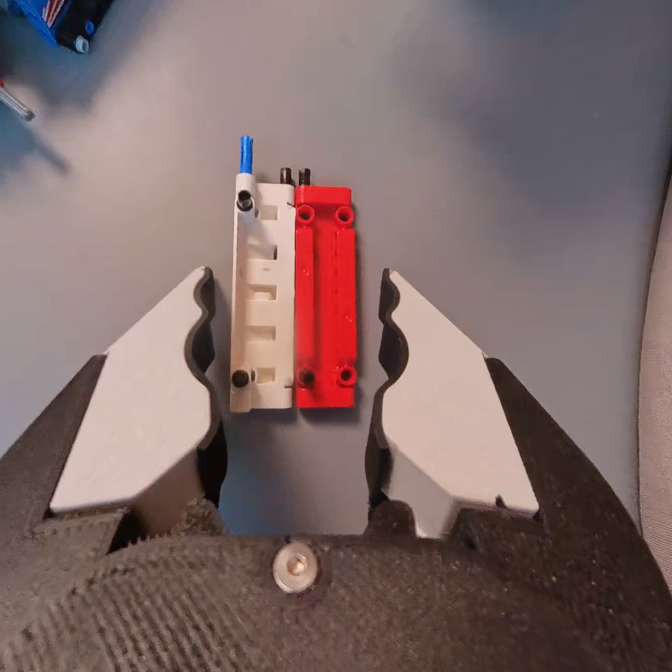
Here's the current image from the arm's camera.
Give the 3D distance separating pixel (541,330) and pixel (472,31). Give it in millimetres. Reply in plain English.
Best guess: 144 millimetres.
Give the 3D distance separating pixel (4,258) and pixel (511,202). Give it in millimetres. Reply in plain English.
Best guess: 214 millimetres.
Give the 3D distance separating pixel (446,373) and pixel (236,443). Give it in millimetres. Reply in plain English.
Best guess: 93 millimetres.
